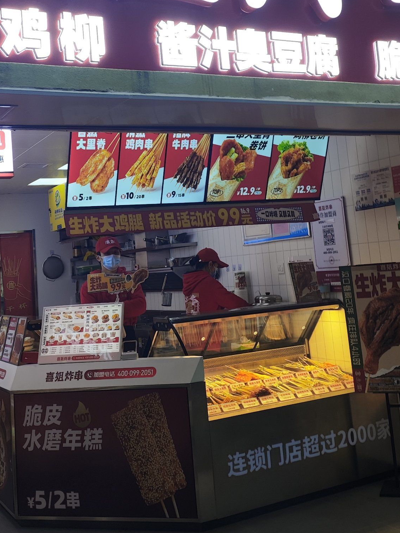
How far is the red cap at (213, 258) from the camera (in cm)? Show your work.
Opposite edges: (197, 254), (228, 265)
Physical span ≈ 26.4 cm
Span in the image = √((228 − 197)² + (265 − 254)²) = 33 px
Focal length ≈ 700 px
Depth = focal length × physical span ÷ span in the image = 700 × 26.4 ÷ 33 = 560.0 cm
